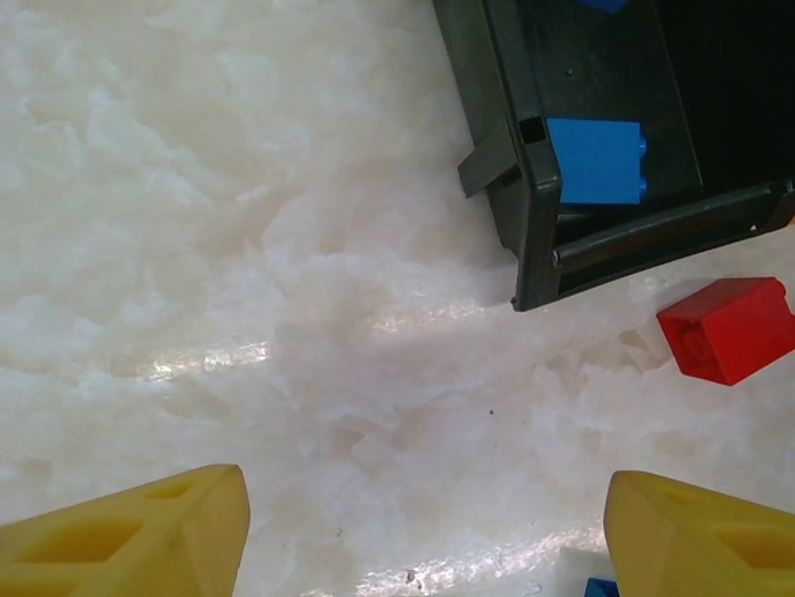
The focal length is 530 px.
Which of the red lego at <730, 330> or the blue lego at <598, 154> would come nearer the other if slid rightward in the camera's view?
(A) the blue lego
(B) the red lego
Answer: (A) the blue lego
If the blue lego at <598, 154> is the target, is a leftward correction in the camera view the wrong move?
(A) no
(B) yes
Answer: (B) yes
With a dark bar growing down from the image's top, would the blue lego at <598, 154> stay uncovered longer than the red lego at <730, 330>?
(A) no
(B) yes
Answer: (A) no
